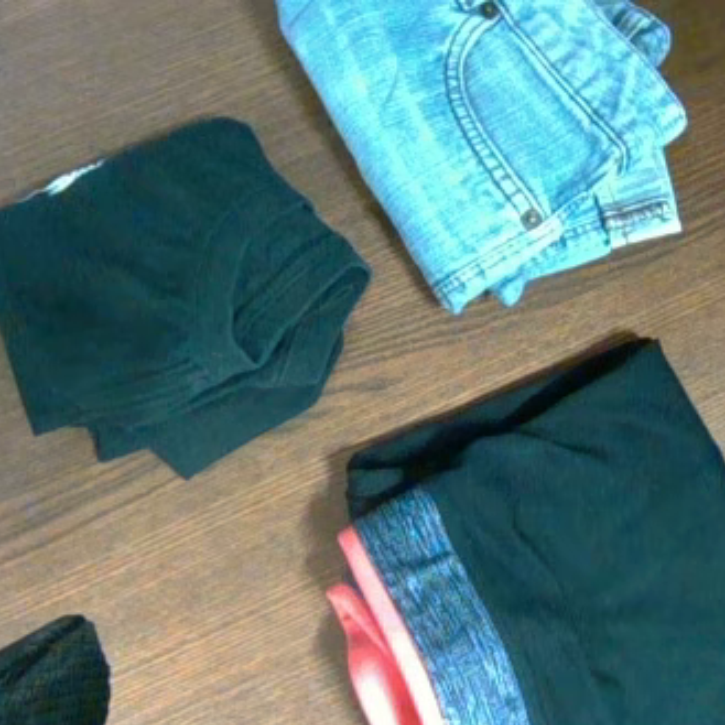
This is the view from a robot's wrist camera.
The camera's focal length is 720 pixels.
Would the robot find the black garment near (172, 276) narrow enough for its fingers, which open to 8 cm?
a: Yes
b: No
b
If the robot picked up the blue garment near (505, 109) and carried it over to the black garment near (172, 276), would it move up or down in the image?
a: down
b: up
a
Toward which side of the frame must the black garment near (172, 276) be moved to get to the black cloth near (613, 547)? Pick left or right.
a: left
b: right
b
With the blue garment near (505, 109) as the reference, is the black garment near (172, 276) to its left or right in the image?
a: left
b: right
a
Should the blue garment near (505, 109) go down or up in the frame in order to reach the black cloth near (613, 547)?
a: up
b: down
b
